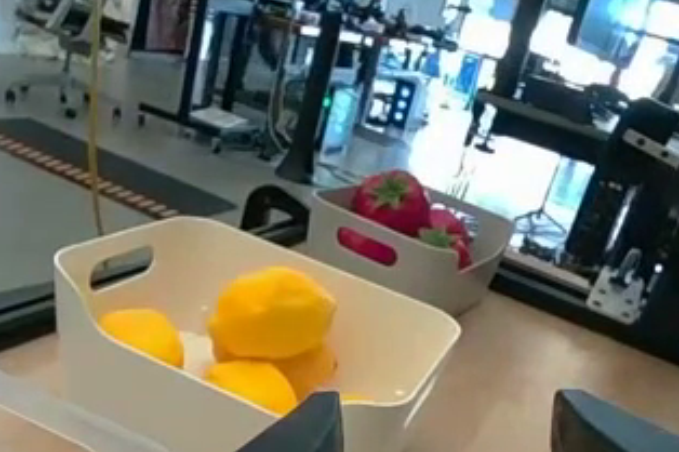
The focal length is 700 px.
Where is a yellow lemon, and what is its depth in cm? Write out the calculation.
Position in the image: (141, 327)
Edges: (110, 313), (182, 347)
Size in pixels = sqrt((182 - 110)^2 + (347 - 313)^2) = 80 px
Real size: about 4.3 cm
Distance from the camera = focal length * real size / size in pixels = 700 * 4.3 / 80 = 37.6 cm
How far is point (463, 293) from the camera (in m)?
0.620
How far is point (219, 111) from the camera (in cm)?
447.2
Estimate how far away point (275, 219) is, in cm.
73.8
